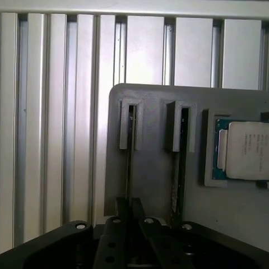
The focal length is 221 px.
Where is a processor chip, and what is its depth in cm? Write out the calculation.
Pixel: (248, 150)
Endpoints: (251, 180), (256, 121)
Apparent span = √((256 − 251)² + (180 − 121)²) = 59 px
Real span ≈ 4.3 cm
Distance = focal length × real span ÷ apparent span = 221 × 4.3 ÷ 59 = 16.1 cm
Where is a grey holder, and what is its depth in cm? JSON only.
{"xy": [154, 169], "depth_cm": 17.2}
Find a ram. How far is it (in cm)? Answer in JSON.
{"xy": [130, 162], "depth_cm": 17.1}
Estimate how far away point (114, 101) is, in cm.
17.2
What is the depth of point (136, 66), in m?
0.18
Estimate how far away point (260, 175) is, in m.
0.16
